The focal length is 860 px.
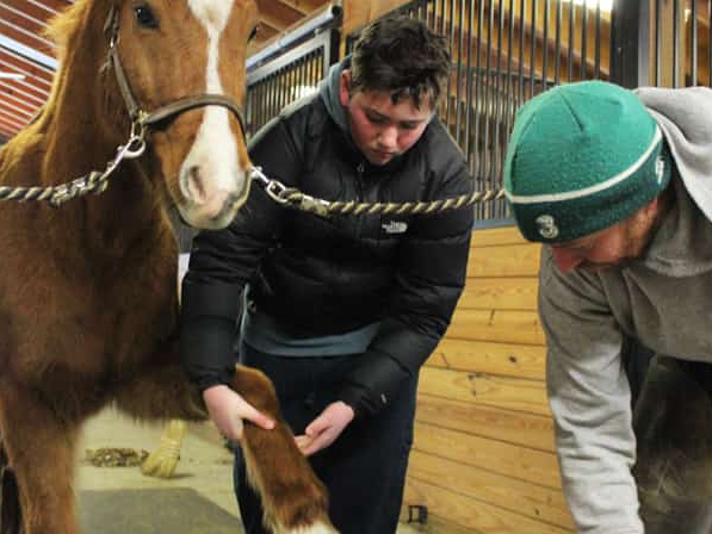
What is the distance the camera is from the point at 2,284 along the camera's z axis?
1817mm

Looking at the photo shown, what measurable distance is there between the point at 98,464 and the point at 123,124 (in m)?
3.37

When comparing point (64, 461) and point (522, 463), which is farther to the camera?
point (522, 463)

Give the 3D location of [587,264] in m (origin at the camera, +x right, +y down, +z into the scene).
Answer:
(0.35, 0.00, 1.31)

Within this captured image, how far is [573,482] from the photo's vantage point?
4.55ft

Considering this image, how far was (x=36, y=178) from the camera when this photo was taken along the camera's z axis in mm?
1950

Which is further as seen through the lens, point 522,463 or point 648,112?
point 522,463

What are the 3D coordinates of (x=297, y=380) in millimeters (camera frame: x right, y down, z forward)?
(-133, 257, 1931)

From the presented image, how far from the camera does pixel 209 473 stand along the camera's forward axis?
4.65 metres

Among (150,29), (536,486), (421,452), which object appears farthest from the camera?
(421,452)

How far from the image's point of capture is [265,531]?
76.0 inches

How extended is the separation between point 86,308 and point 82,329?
0.15 feet

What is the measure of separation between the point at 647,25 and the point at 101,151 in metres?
1.69

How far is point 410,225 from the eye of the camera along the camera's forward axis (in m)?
1.85

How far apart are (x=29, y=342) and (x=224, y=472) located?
123 inches

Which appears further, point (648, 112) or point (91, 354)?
point (91, 354)

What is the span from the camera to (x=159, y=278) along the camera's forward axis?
1863mm

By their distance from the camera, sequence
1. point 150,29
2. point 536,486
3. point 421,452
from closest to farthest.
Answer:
point 150,29
point 536,486
point 421,452

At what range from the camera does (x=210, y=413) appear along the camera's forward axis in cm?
166

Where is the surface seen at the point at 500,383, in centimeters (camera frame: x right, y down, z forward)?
(51, 42, 310)

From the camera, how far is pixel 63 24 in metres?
1.94

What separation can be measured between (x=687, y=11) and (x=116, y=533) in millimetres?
3335

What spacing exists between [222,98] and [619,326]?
0.78m
